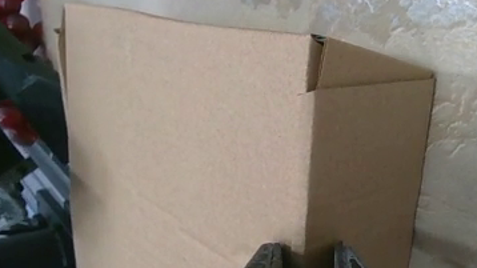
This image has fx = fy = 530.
Depth-wise, along the approach, the paper box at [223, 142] lies in front of the fingers by 0.029 m.
Relative to my fingers, the paper box is on my left.
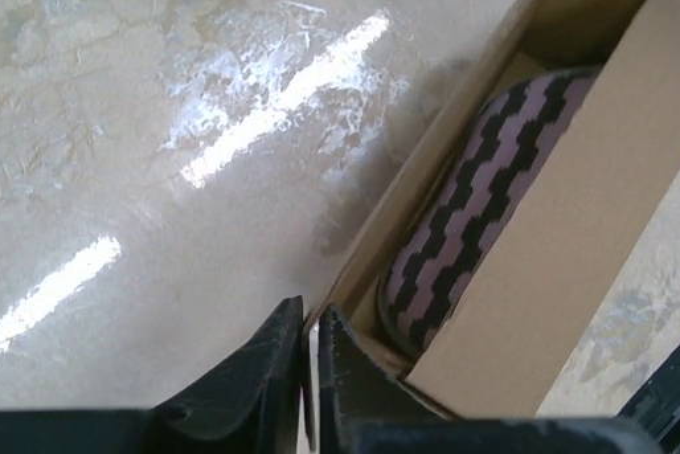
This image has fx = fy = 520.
Depth-wise, along the approach, the box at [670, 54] lies in front of the fingers by 0.086 m.
Relative to my fingers, the box is on my right.
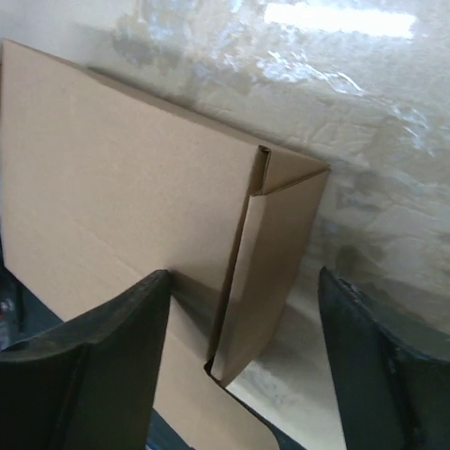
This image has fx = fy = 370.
Depth-wise, along the approach, the cardboard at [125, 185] lies in front of the fingers by 0.026 m.
Relative to my fingers, the cardboard is on my left.
